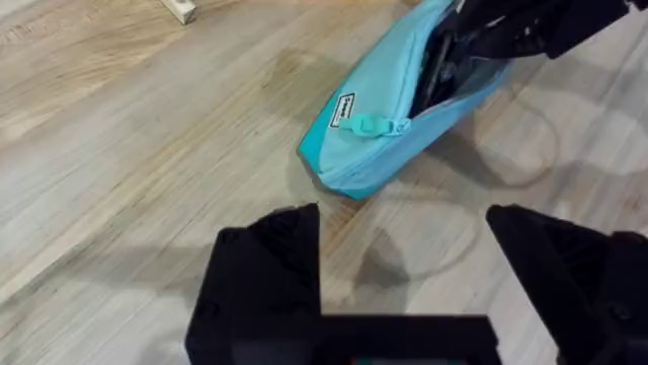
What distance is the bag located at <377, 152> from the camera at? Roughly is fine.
Approx. 27 cm
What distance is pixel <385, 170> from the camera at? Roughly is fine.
Approx. 31 cm
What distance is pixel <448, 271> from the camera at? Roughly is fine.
Approx. 35 cm
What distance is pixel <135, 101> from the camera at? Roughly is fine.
Approx. 31 cm
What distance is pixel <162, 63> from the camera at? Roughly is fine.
Approx. 32 cm
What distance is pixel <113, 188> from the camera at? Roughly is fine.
Approx. 29 cm
